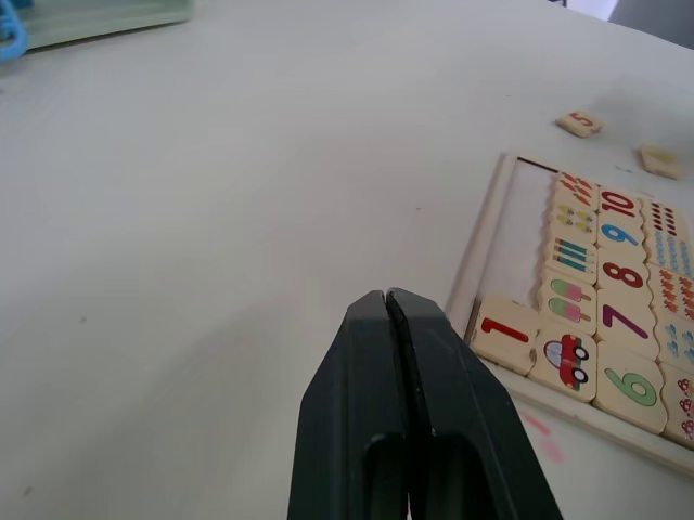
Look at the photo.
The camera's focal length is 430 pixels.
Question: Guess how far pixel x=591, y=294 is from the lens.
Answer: 21.2 cm.

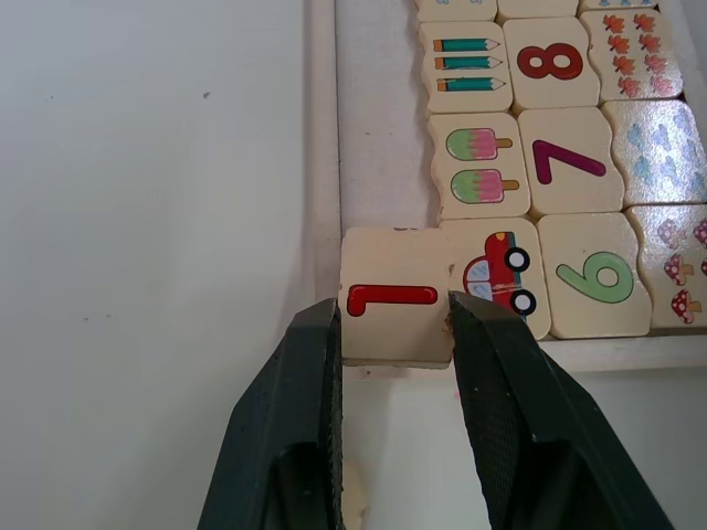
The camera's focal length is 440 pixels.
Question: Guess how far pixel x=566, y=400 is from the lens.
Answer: 6.3 cm.

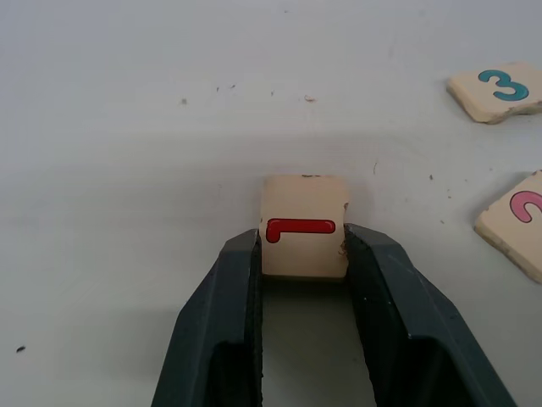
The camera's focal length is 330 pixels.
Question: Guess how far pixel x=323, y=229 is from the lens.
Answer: 9.6 cm.

